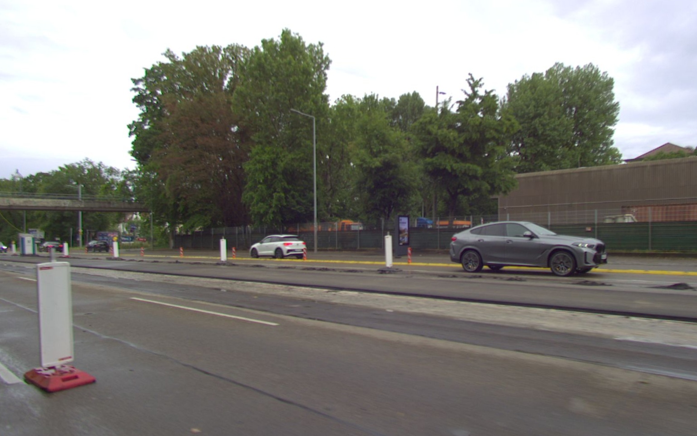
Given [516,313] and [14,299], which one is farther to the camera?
[14,299]

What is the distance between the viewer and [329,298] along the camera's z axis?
10.6 meters

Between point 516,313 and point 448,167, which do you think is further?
point 448,167

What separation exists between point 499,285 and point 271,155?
1290 inches

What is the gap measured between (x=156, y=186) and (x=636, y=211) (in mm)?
49963

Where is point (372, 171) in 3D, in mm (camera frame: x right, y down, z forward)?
(1741, -3175, 32086)

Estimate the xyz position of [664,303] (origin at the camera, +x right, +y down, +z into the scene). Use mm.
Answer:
(5750, 1492, 7902)

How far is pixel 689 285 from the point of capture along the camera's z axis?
412 inches

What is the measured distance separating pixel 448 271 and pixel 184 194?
4072cm

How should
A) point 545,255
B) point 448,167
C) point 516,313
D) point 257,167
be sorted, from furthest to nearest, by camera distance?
point 257,167 → point 448,167 → point 545,255 → point 516,313

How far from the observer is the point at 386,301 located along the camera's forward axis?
32.3 feet

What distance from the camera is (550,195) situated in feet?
148

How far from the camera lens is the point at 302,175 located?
133 feet

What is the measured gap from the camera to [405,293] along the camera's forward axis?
10637 millimetres

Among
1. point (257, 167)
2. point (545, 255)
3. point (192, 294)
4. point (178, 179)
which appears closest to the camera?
point (192, 294)

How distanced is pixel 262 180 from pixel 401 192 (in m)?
12.4

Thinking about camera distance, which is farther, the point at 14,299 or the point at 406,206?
the point at 406,206

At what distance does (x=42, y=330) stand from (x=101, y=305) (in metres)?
2.78

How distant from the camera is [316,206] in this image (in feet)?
114

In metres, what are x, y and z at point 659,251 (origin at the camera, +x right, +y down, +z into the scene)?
(15.42, 1.58, 21.66)

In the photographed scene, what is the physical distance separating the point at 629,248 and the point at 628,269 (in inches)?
282

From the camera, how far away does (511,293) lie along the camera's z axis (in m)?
9.86

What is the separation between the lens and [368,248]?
1378 inches
